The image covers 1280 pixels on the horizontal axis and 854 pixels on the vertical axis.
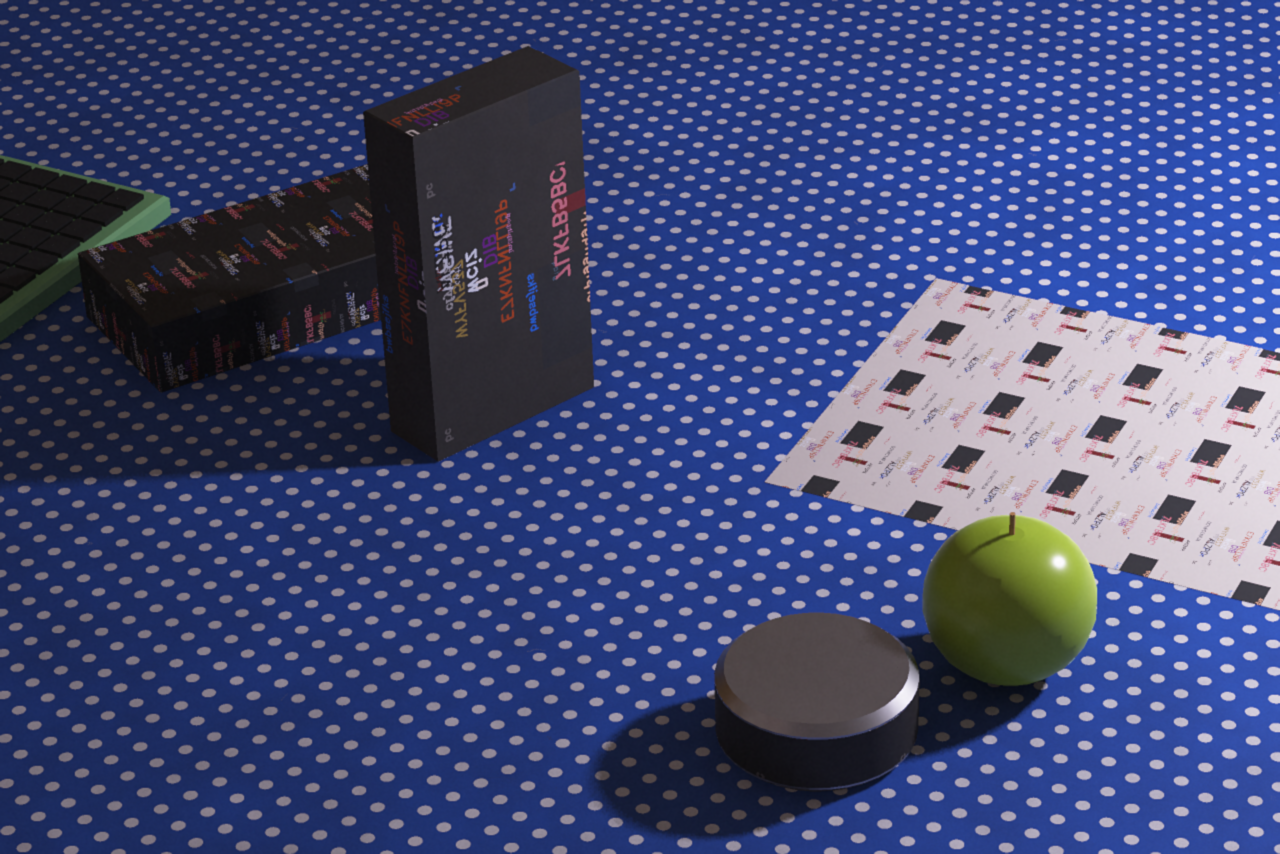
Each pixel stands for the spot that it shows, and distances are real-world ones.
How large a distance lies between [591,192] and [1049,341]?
289 mm

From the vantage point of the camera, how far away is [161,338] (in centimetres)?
159.3

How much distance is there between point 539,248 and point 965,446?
0.734ft

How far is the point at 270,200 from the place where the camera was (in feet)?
5.554

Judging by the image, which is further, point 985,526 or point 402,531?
point 402,531

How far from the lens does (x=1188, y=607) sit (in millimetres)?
1428

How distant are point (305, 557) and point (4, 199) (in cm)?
37.9

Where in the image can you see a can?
(816, 701)

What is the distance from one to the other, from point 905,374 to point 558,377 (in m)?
0.172

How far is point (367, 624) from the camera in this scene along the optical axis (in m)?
1.437

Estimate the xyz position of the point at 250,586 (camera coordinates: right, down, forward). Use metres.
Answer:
(-0.176, 0.072, 1.465)

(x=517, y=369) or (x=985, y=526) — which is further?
(x=517, y=369)

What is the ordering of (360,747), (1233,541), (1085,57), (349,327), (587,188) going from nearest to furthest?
(360,747), (1233,541), (349,327), (587,188), (1085,57)

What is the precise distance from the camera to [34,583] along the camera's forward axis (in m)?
1.472

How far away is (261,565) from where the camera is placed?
1.479 meters

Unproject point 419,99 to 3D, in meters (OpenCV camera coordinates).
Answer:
(-0.101, -0.150, 1.485)

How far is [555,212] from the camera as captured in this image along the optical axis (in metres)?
1.532

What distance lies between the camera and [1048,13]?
1.944 meters
